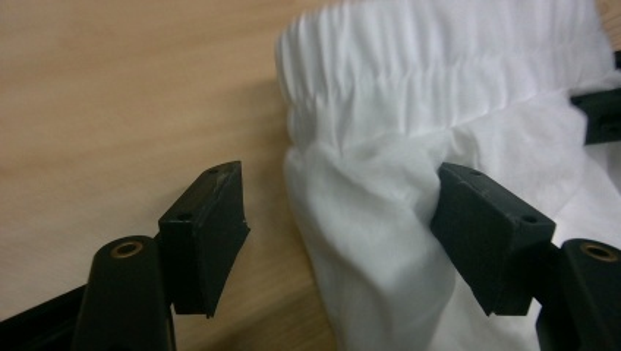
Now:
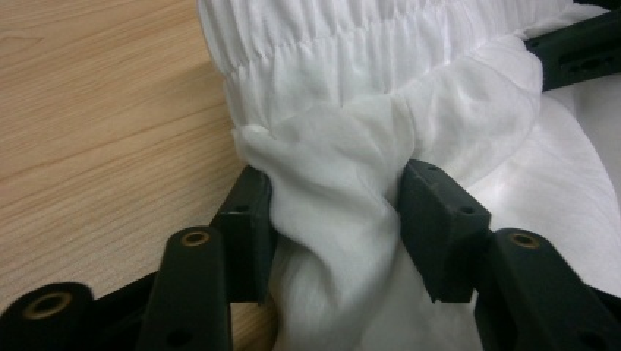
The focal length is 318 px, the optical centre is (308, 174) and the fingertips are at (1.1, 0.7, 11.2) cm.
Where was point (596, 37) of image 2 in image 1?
out of view
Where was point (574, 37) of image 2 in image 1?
[615, 100]
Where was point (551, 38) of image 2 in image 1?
[593, 99]
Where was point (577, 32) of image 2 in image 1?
[617, 97]
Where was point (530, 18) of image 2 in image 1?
[576, 78]
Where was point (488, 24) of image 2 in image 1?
[538, 79]
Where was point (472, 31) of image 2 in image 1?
[525, 83]
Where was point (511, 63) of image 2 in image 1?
[559, 115]
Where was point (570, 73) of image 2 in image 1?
[609, 133]
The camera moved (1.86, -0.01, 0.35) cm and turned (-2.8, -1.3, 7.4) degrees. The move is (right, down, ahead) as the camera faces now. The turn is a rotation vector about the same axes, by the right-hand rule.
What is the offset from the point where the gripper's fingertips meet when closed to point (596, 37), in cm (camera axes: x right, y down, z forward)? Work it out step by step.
In image 1: out of view, so can't triangulate
Depth ≈ 12.0 cm
Right of the camera = (x - centre x) × depth / focal length = (596 - 308) × 12.0 / 318 = 10.9 cm
Down from the camera = (y - centre y) × depth / focal length = (37 - 174) × 12.0 / 318 = -5.2 cm
From the fingertips = (right, down, depth) - fingertips = (10.9, -5.2, 12.0) - (1.1, 0.7, 11.2) = (9.8, -5.9, 0.8) cm
Would closing now pinch that exact spot? no
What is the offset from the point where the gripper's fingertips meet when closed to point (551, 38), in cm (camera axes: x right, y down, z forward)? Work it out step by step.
In image 1: (593, 99)
Lens distortion: small
Corrected for the turn = (593, 99) rotated by (2.8, 1.3, -7.4) degrees = (597, 43)
Parallax in x = 597 - 551 = 46 px
Pixels from centre = 597 - 308 = 289 px
Depth = (focal length × move right - pixels from centre × move ahead) / parallax = (318 × 1.86 - 289 × 0.35) / 46 = (591.48 - 101.15) / 46 = 490.33 / 46 = 10.7 cm
Right of the camera = (x - centre x) × depth / focal length = (551 - 308) × 10.7 / 318 = 8.2 cm
Down from the camera = (y - centre y) × depth / focal length = (38 - 174) × 10.7 / 318 = -4.6 cm
From the fingertips = (right, down, depth) - fingertips = (8.2, -4.6, 10.7) - (1.1, 0.7, 11.2) = (7.1, -5.3, -0.5) cm
Would closing now pinch that exact spot? no
